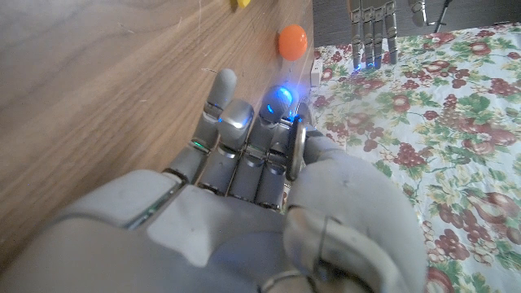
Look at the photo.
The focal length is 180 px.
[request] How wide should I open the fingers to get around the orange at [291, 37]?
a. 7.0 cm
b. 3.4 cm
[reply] a.
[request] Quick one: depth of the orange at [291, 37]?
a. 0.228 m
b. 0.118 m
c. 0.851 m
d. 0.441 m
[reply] d.
